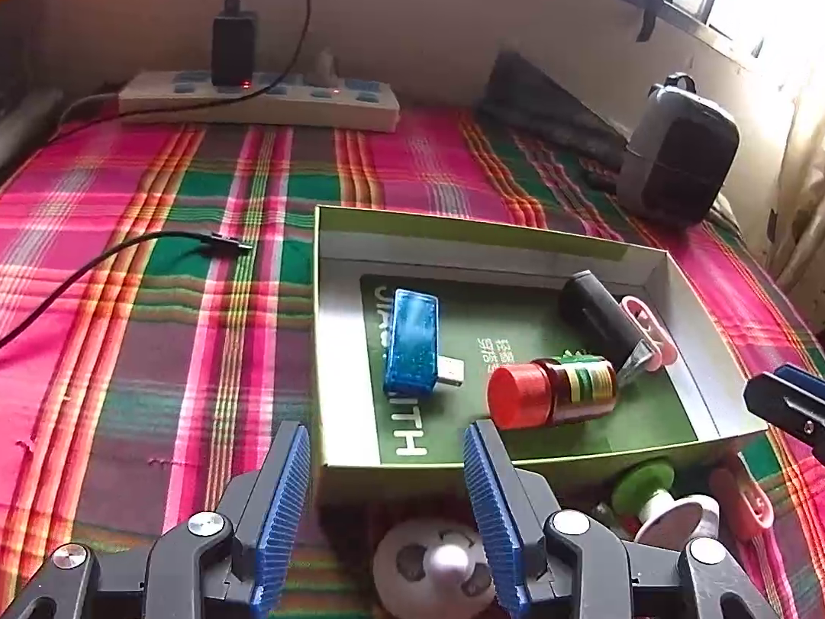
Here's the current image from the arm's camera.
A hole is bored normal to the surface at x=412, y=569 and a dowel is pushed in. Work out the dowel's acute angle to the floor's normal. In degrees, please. 29
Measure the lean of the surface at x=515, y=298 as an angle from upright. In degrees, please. 88
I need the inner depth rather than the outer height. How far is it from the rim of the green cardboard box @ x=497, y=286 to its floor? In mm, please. 34
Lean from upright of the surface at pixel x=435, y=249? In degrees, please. 3
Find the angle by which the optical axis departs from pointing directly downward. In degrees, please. 47
